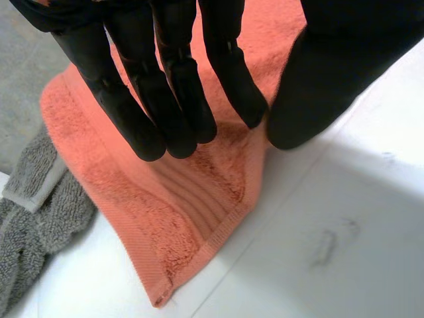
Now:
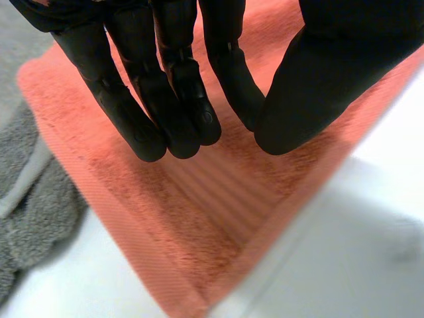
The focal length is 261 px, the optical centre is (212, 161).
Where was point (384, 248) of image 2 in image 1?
[309, 252]
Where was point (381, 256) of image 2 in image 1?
[306, 259]
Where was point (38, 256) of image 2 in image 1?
[60, 244]
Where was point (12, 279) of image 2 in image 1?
[42, 261]
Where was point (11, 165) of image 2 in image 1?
[39, 169]
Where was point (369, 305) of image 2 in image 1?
[291, 296]
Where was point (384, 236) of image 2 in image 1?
[311, 243]
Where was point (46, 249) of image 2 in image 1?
[66, 239]
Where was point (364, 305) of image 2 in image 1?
[288, 295]
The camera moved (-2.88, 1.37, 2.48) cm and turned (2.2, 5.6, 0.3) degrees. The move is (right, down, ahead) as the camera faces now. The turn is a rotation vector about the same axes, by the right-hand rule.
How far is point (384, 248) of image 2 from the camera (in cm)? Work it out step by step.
Match in image 1: (309, 252)
Lens distortion: small
With the camera's turn undone = (309, 252) rotated by (-2.2, -5.6, -0.3) degrees = (283, 260)
Parallax in x = 283 - 384 = -101 px
Pixels from centre = 283 - 212 = 71 px
Depth = (focal length × move right - pixels from centre × move ahead) / parallax = (261 × (-2.88) - 71 × 2.48) / (-101) = (-751.68 - 176.08) / (-101) = -927.76 / (-101) = 9.2 cm
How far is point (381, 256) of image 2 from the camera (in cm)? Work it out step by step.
Match in image 1: (306, 259)
Lens distortion: small
With the camera's turn undone = (306, 259) rotated by (-2.2, -5.6, -0.3) degrees = (280, 267)
Parallax in x = 280 - 381 = -101 px
Pixels from centre = 280 - 212 = 68 px
Depth = (focal length × move right - pixels from centre × move ahead) / parallax = (261 × (-2.88) - 68 × 2.48) / (-101) = (-751.68 - 168.64) / (-101) = -920.32 / (-101) = 9.1 cm
